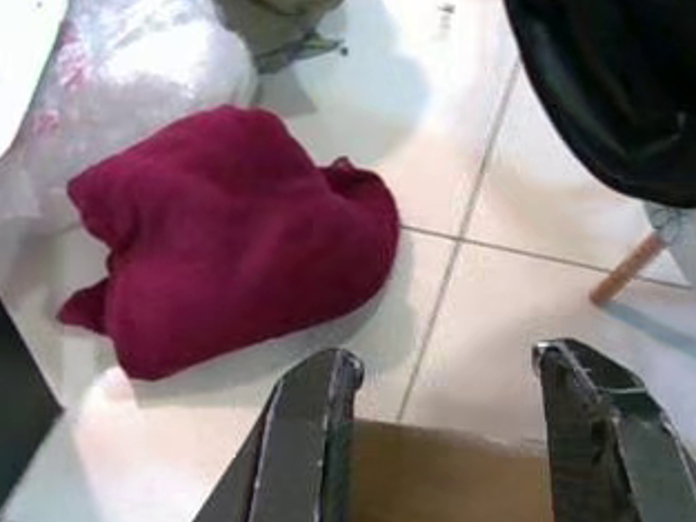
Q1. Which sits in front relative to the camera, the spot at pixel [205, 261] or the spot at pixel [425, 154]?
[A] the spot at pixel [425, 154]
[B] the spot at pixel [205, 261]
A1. B

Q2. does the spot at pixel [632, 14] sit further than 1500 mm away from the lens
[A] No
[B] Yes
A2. A

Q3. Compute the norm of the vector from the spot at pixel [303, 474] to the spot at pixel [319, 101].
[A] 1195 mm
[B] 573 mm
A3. A

